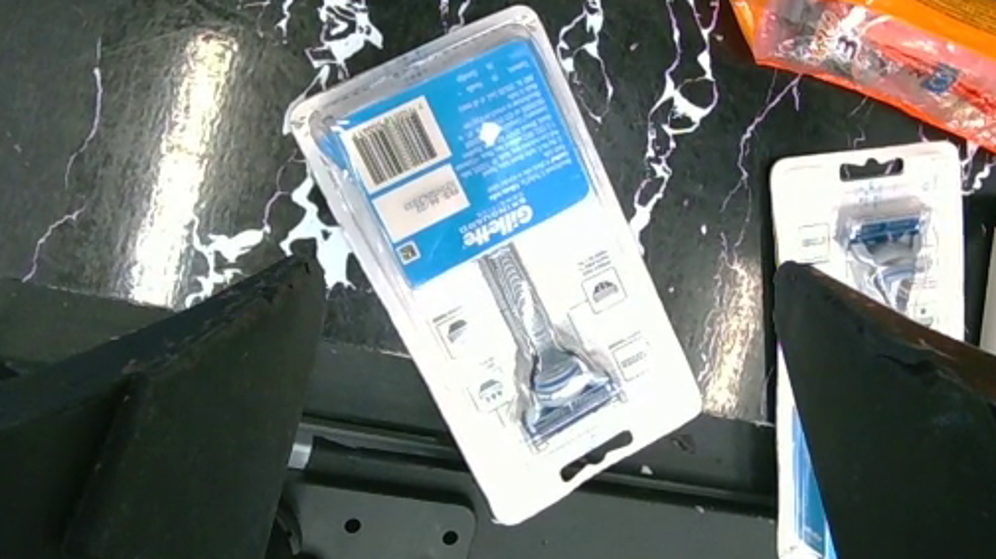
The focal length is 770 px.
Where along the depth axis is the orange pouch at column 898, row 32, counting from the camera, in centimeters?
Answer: 32.4 centimeters from the camera.
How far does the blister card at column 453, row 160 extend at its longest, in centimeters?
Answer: My estimate is 19.6 centimeters.
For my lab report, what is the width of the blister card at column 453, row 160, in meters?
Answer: Something like 0.103 meters.
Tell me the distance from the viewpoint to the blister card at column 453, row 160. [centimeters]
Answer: The depth is 28.9 centimeters.
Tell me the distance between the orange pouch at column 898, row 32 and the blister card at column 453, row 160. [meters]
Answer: Somewhere around 0.194 meters.
